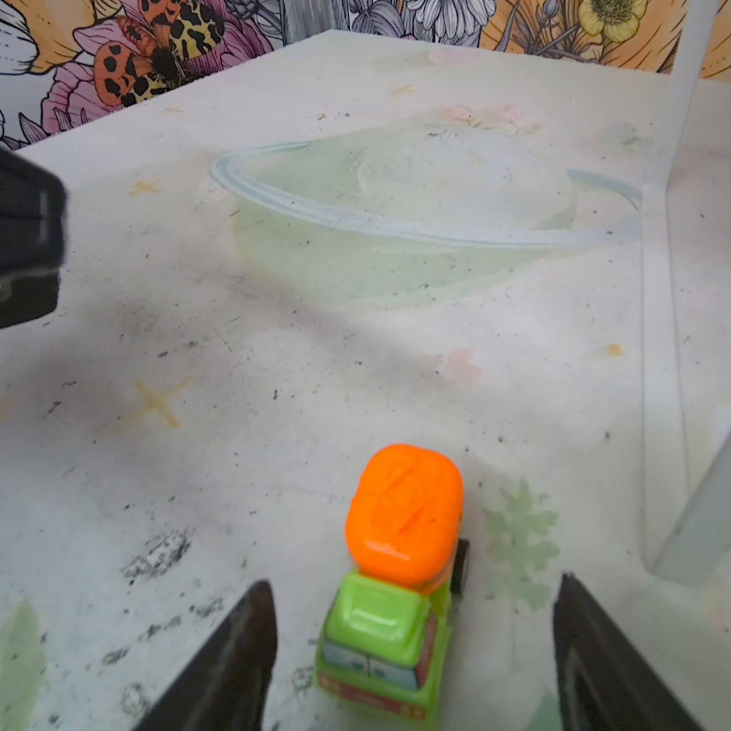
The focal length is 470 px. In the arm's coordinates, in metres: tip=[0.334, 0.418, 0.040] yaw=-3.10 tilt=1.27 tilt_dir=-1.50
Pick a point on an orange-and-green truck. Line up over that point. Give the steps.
Orange-and-green truck: pixel (382, 642)
Spot straight below the gripper: (410, 606)
Offset right in the picture ≈ -0.005 m
Offset up in the picture ≈ -0.006 m
Picture right, in the arm's axes = (cos(yaw), sin(yaw)) = (cos(-3.10), sin(-3.10)) = (-0.999, -0.042)
Picture up, in the arm's axes = (-sin(yaw), cos(yaw)) = (0.042, -0.999)
Move = offset right × picture right + offset up × picture up = -0.005 × (-0.999, -0.042) + (-0.006) × (0.042, -0.999) = (0.005, 0.006) m
Target = tip + move = (0.334, 0.418) + (0.005, 0.006) = (0.339, 0.424) m
Length of the move = √(0.005² + 0.006²) = 0.008 m
Already lined up (within 0.02 m)? 0.008 < 0.02, so yes
